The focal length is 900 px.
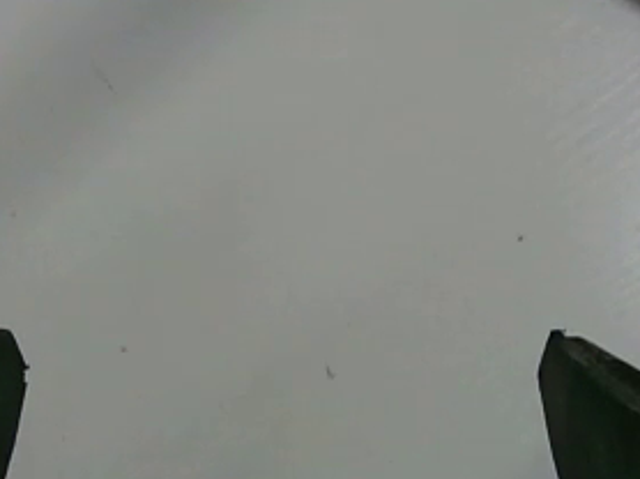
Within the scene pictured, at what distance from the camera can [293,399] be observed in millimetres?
278

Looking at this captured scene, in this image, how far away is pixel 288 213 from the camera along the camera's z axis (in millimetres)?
291

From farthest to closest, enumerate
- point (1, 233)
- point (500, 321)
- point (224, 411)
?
point (1, 233) → point (224, 411) → point (500, 321)

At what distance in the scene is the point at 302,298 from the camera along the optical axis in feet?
0.932

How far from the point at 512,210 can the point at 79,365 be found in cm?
15.2

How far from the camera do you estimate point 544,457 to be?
25.1cm

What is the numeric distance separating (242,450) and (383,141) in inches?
4.17

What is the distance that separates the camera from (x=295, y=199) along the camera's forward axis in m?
0.291

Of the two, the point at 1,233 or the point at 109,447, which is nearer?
the point at 109,447

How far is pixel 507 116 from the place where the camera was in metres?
0.274

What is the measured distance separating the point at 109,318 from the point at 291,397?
71 mm

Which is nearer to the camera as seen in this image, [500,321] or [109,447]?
[500,321]

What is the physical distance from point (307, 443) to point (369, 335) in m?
0.038

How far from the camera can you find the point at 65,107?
32.7cm

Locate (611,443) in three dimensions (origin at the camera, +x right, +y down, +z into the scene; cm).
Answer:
(3.7, 2.6, 11.6)

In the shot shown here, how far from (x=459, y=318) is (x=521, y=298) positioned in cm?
1.9

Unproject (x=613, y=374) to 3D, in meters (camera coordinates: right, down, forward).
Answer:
(0.039, 0.018, 0.120)

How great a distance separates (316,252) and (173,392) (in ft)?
0.214

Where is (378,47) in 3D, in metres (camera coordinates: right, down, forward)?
(0.019, -0.062, 0.292)

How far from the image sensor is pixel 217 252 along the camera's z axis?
0.296 meters

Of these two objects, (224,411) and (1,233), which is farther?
(1,233)

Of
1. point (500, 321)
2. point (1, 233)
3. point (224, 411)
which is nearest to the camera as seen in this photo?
point (500, 321)

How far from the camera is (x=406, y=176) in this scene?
0.919ft
